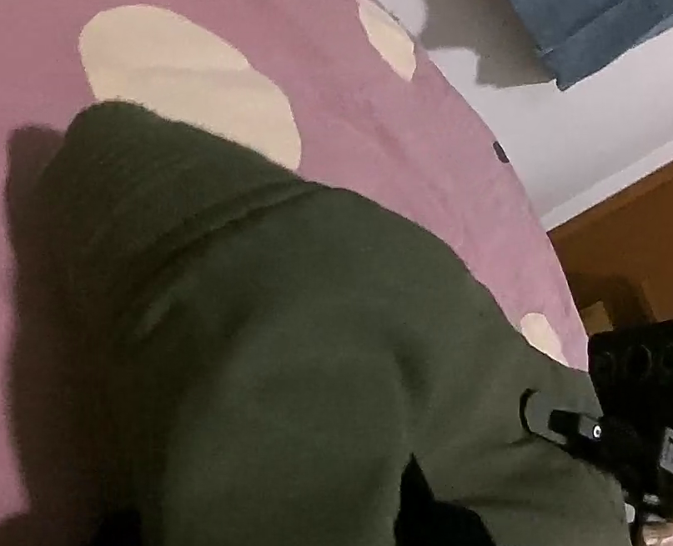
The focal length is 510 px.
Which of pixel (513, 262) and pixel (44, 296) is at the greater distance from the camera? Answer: Pixel (513, 262)
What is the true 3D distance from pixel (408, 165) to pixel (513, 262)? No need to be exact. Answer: 7 in
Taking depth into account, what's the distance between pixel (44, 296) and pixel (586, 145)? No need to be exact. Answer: 68 in
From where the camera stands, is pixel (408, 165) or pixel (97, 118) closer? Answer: Pixel (97, 118)
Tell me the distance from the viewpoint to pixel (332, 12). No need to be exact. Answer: 13 in
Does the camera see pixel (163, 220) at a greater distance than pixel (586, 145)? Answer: No
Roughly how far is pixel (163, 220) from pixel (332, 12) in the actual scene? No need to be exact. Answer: 12 in
